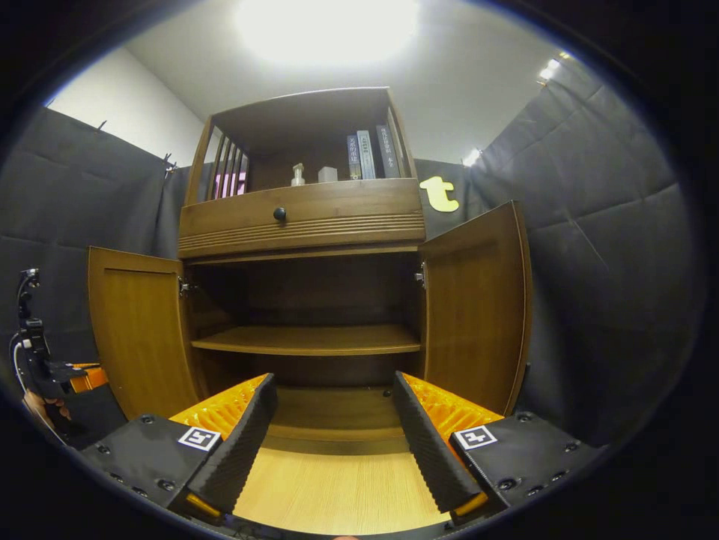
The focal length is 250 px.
Q: If I'm looking through this camera, how far away is the spot at pixel (232, 328)?
A: 25.1 in
Q: Any cabinet in view?
A: yes
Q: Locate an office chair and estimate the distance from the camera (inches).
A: not in view
